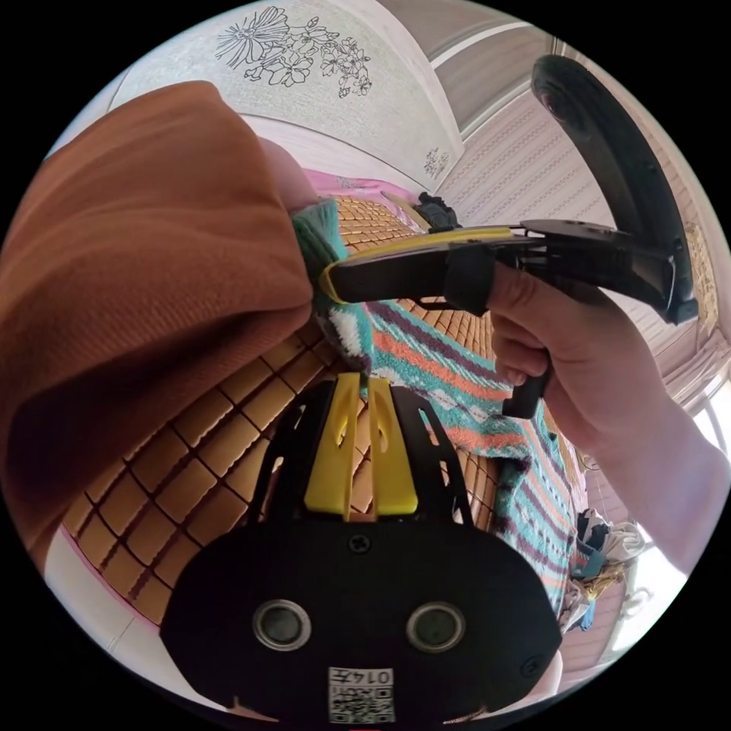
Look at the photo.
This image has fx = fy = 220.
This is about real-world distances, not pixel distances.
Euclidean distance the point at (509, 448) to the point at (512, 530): 11.9 cm
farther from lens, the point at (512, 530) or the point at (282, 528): the point at (512, 530)
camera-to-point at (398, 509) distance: 5.8 cm
